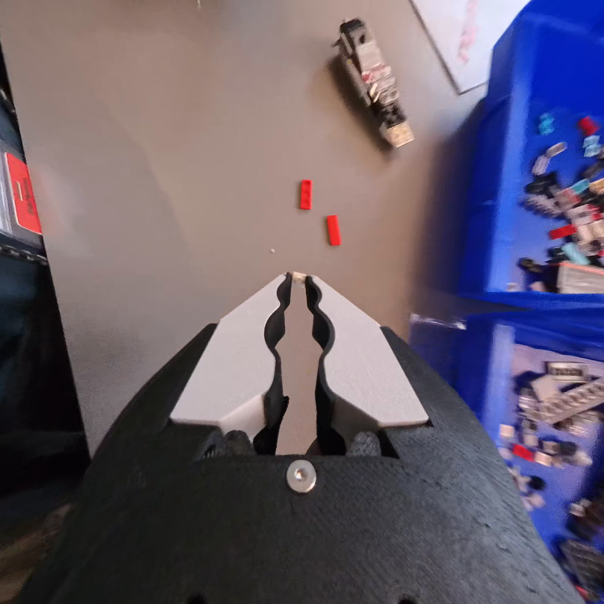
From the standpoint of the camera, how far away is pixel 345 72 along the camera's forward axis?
217 mm

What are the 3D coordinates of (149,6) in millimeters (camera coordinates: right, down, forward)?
(-123, -240, 205)

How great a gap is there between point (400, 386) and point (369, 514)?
0.04 metres

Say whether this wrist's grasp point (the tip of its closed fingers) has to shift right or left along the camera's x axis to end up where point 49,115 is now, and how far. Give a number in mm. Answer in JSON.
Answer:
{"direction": "left", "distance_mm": 191}

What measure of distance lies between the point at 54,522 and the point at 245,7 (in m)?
0.49

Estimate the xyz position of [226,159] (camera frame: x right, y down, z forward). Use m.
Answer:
(-0.061, -0.115, 0.204)

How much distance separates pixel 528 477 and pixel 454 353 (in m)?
0.11

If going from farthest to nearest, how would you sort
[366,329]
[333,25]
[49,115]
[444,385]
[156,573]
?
[333,25] > [49,115] > [366,329] > [444,385] > [156,573]

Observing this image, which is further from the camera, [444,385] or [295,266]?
[295,266]

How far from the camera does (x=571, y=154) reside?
0.745 ft

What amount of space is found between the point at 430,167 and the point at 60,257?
303 mm

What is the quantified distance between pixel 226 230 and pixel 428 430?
7.37 inches

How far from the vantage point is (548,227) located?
22.2cm

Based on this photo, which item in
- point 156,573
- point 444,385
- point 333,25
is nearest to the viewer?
point 156,573

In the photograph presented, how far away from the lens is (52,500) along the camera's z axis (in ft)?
0.56

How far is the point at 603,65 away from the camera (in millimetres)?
192

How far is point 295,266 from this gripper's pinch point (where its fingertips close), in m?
0.05

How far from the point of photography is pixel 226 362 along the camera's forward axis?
0.08 m

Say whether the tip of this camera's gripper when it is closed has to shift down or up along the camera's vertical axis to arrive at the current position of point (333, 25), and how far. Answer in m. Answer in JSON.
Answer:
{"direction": "up", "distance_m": 0.224}

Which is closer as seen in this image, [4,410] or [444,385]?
[444,385]

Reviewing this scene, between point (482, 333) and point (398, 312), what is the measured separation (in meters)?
0.06

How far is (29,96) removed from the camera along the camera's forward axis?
0.19m

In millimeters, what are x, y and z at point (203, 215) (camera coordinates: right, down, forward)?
(-77, -68, 199)

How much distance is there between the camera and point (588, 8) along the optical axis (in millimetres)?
167

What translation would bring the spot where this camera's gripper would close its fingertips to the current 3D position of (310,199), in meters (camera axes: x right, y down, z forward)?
(0.008, -0.068, 0.052)

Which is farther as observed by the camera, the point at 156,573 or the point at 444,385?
the point at 444,385

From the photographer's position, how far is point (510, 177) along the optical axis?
0.17 m
